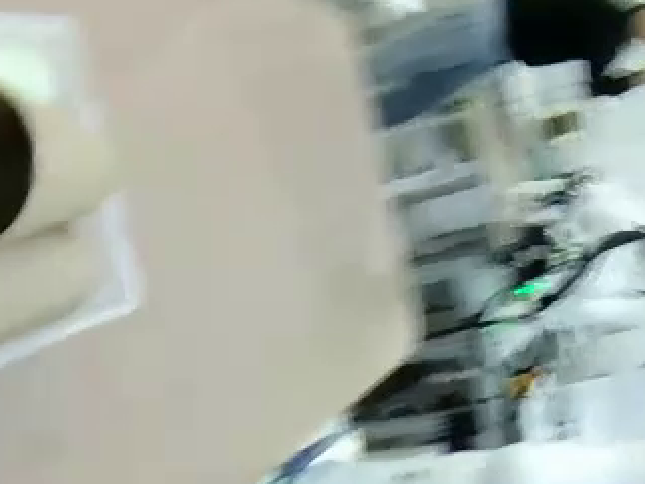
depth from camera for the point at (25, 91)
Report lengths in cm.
Its depth is about 44.0 centimetres.

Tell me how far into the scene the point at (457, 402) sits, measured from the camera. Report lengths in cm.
Roughly 253.5 centimetres from the viewpoint.

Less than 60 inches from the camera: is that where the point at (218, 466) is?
yes

